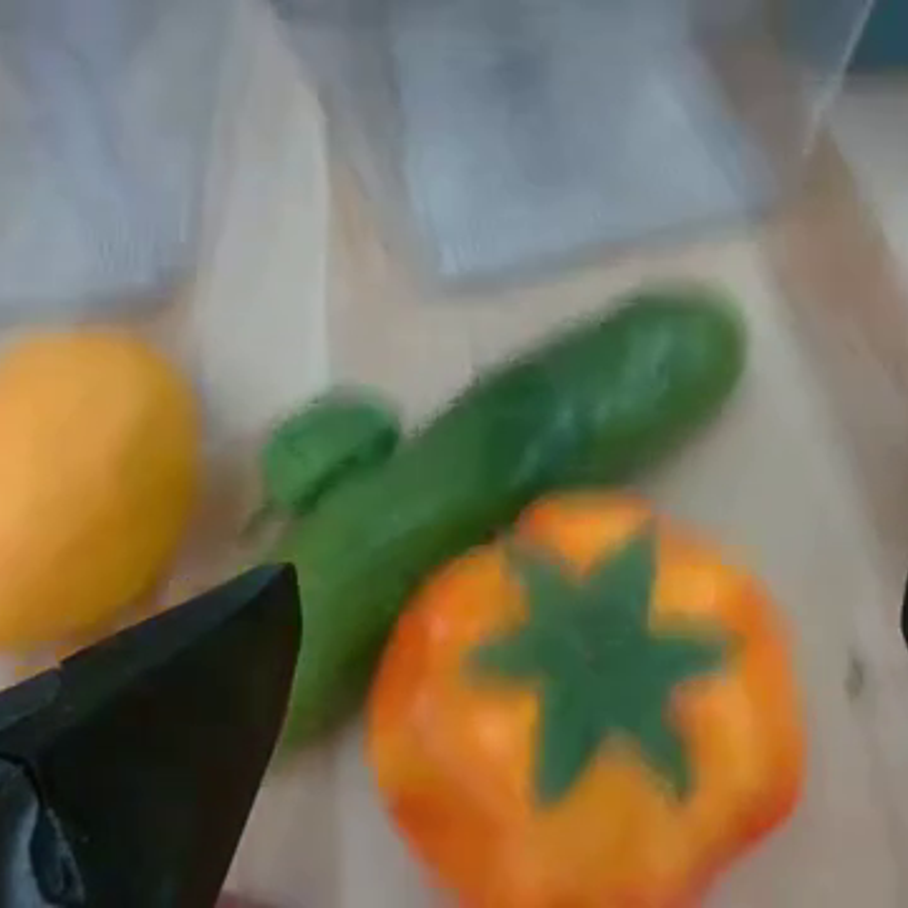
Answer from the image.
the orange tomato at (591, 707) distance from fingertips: 3.0 centimetres
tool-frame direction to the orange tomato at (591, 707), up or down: down
